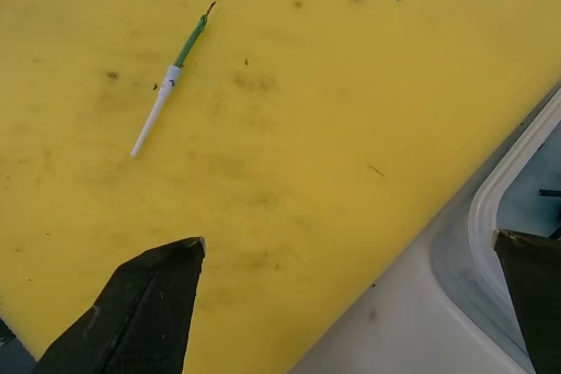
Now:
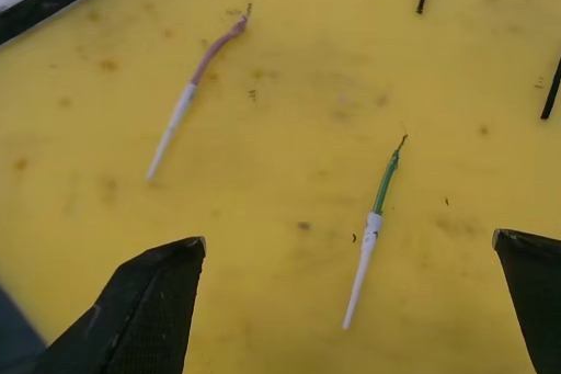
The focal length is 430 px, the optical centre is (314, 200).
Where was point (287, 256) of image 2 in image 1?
[93, 98]
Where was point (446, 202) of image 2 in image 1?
[245, 62]
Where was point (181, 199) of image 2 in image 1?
[1, 46]
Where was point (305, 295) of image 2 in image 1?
[104, 130]
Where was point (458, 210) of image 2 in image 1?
[256, 69]
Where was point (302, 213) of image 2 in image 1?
[113, 64]
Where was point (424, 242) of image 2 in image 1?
[219, 94]
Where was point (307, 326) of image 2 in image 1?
[102, 153]
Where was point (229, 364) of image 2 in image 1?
[27, 178]
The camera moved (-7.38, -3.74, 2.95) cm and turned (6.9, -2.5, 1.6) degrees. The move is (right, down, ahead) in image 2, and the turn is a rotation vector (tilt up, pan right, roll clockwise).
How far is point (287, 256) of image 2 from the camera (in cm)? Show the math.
Match in image 1: (93, 98)
Lens distortion: small
Without the rotation = (93, 98) rotated by (-6.9, 2.5, -1.6) degrees = (118, 159)
Disparity in x = 118 - 287 = -169 px
Pixels from centre = 118 - 314 = -196 px
Depth = (focal length * move right - pixels from centre * move ahead) / disparity = (430 * (-7.38) - (-196) * 2.95) / (-169) = (-3173.4 - (-578.2)) / (-169) = -2595.2 / (-169) = 15.4 cm
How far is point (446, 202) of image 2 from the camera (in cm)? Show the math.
Match in image 1: (245, 62)
Lens distortion: small
Without the rotation = (245, 62) rotated by (-6.9, 2.5, -1.6) degrees = (263, 120)
Disparity in x = 263 - 446 = -183 px
Pixels from centre = 263 - 314 = -51 px
Depth = (focal length * move right - pixels from centre * move ahead) / disparity = (430 * (-7.38) - (-51) * 2.95) / (-183) = (-3173.4 - (-150.45)) / (-183) = -3022.95 / (-183) = 16.5 cm
